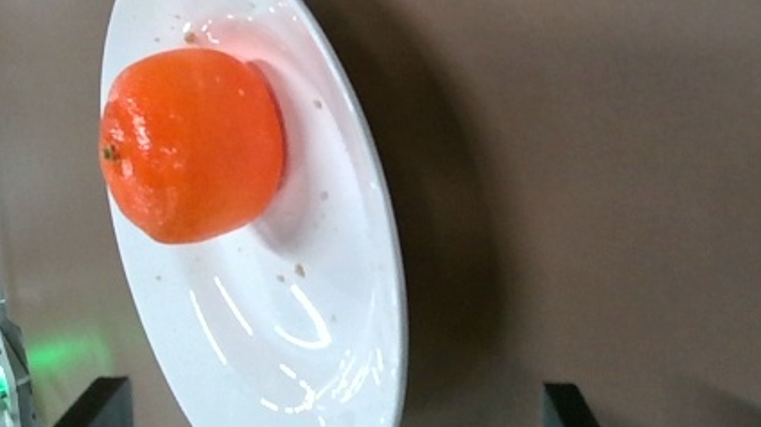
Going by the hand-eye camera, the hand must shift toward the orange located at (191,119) up.
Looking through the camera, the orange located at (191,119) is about 246 mm away.
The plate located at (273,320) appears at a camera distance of 306 mm.
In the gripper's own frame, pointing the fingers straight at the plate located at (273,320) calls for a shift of 39 mm left and 34 mm down.
